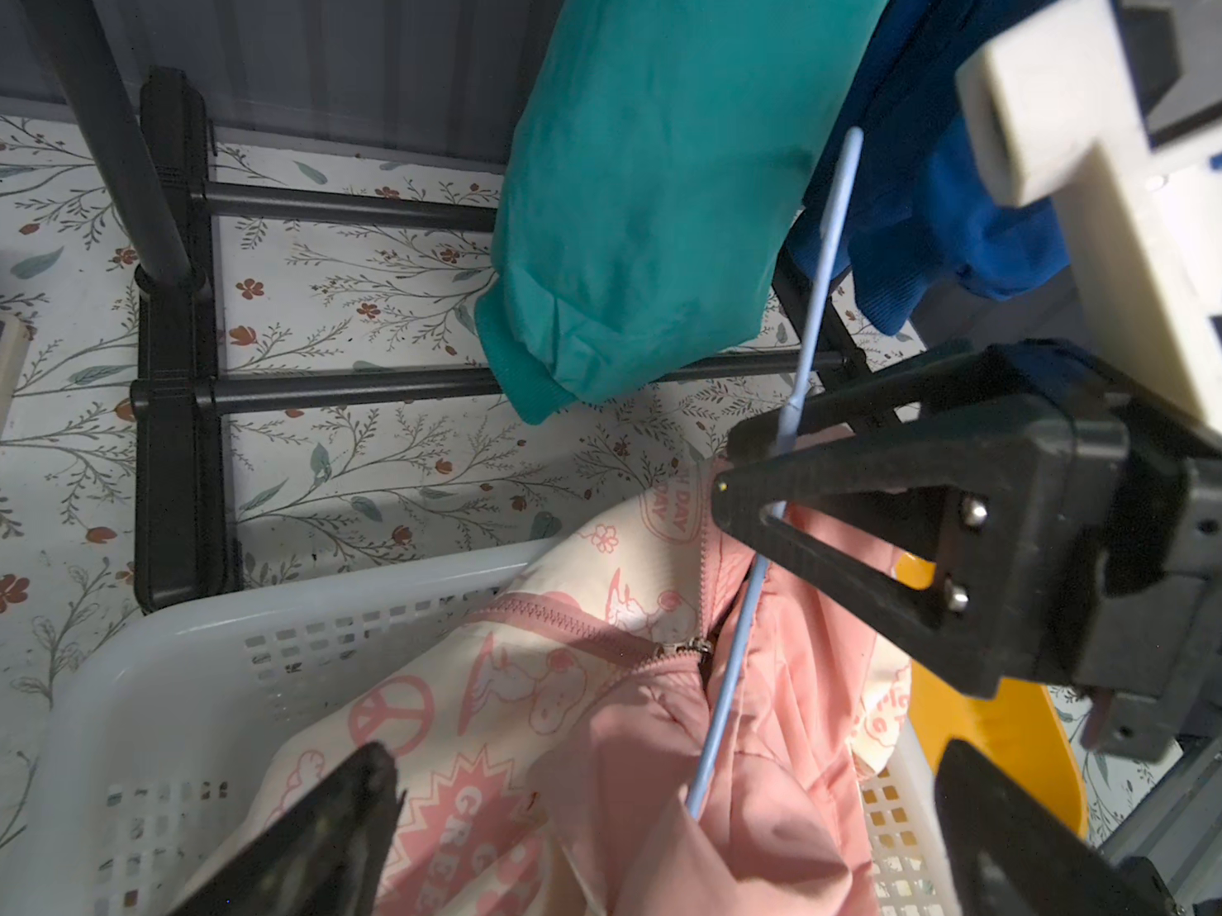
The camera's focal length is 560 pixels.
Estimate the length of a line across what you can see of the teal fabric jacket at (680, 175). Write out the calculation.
Actual size ~ 9.9 cm
Opposite edges: (525, 113), (791, 220)
Apparent size = sqrt((791 - 525)**2 + (220 - 113)**2) = 287 px
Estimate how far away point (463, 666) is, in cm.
22.7
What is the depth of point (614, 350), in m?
0.222
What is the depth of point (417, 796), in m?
0.205
